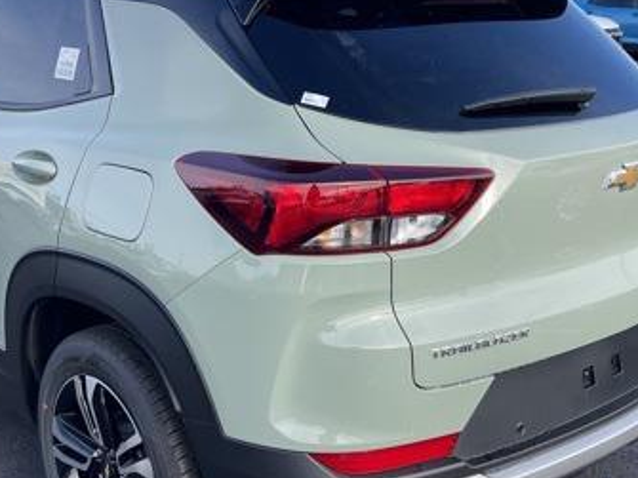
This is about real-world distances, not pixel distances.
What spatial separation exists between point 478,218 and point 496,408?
17.6 inches

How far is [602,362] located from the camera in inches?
100

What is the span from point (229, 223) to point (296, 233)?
169 millimetres

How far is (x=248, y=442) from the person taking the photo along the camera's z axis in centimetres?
218

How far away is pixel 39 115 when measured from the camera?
279 cm

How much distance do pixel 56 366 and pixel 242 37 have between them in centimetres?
109

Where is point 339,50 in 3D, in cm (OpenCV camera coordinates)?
(5, -44, 233)

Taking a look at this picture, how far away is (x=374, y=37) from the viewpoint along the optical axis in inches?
94.9

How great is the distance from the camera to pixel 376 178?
2087 mm

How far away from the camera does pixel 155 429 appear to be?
7.87 feet

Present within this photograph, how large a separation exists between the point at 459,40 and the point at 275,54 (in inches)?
20.8

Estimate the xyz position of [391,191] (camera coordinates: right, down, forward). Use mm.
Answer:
(151, -100, 2092)

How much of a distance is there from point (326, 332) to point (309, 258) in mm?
161

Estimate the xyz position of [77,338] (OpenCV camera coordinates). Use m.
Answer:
(-0.65, 0.27, 2.64)

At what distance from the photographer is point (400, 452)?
2179 mm

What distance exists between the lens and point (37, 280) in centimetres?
272

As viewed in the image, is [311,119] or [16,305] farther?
[16,305]

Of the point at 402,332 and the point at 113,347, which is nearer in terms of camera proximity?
the point at 402,332

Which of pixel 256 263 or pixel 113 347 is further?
pixel 113 347

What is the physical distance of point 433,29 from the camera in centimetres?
252

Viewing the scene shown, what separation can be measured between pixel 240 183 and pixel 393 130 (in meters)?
0.36
